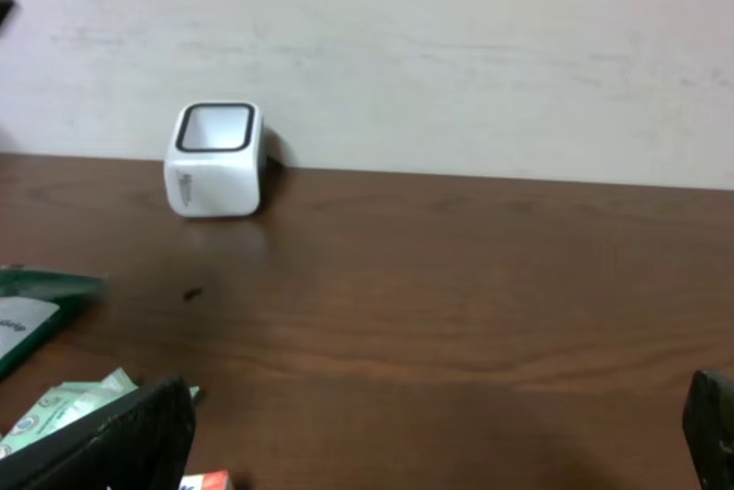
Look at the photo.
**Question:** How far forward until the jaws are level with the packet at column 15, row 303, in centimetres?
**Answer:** 22.3 centimetres

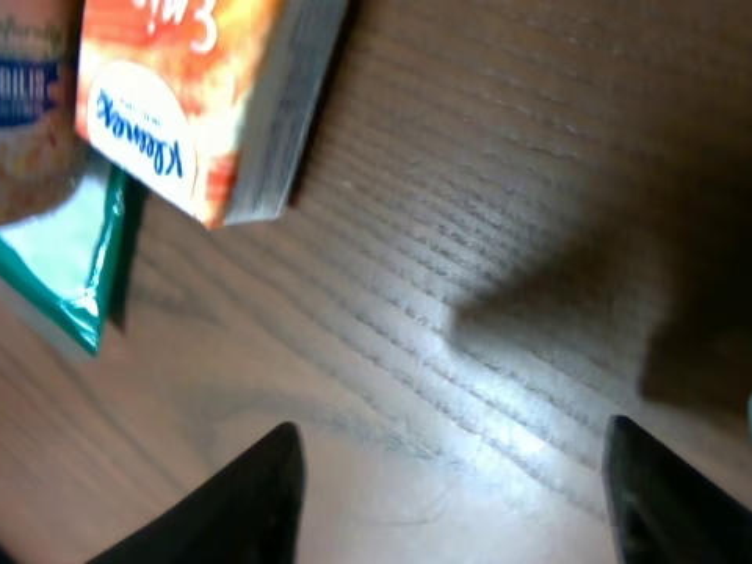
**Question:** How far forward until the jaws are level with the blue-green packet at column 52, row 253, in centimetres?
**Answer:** 7.8 centimetres

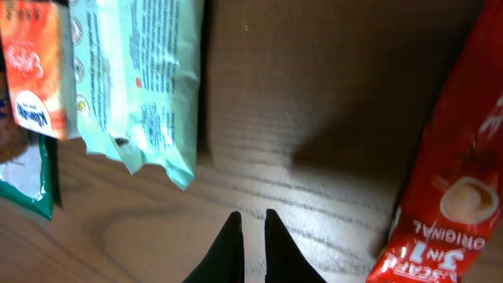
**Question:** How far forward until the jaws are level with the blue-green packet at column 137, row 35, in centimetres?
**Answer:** 5.2 centimetres

